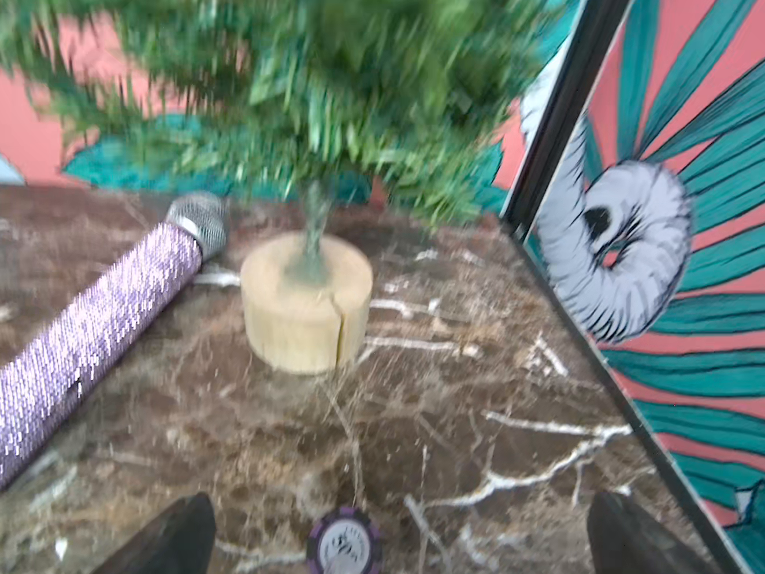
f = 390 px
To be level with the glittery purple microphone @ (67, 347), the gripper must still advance 12.6 cm.
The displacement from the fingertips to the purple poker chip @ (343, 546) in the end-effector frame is 2.9 cm left, 11.7 cm down and 6.7 cm forward.
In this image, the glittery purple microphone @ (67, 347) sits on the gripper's left.
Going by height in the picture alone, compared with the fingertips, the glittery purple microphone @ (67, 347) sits higher.
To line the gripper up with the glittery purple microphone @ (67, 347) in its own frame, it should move 19.3 cm left and 3.8 cm down.
